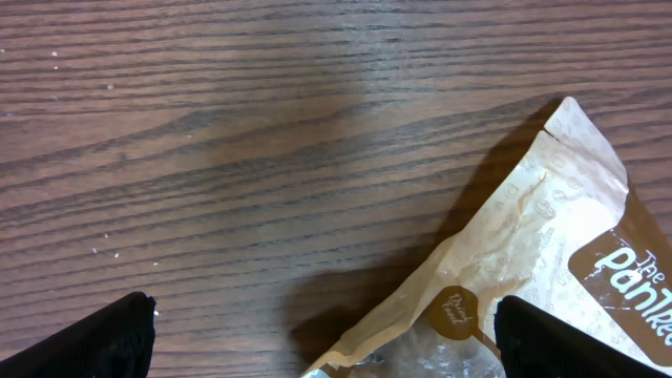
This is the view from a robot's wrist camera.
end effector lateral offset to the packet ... right 9.1 cm
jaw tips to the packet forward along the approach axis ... 4.2 cm
